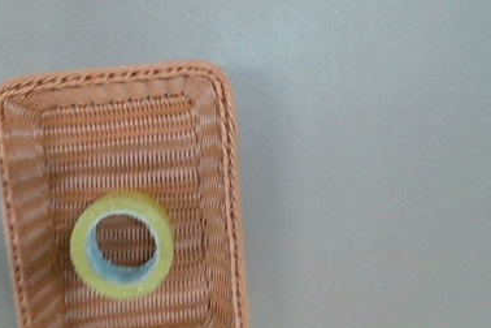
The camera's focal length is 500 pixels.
### Claim one: the basket located at (78, 137) is bigger than the tape. Claim two: the tape is bigger than the basket located at (78, 137). Which claim is false, claim two or claim one?
Claim two

### If air were blown at the basket located at (78, 137) from the outside inward toward the photo's middle, which way would the basket located at (78, 137) be pushed, left or right?
Right

### In a smallest-to-largest lineup, would putting the basket located at (78, 137) before the tape be a mistake?
Yes

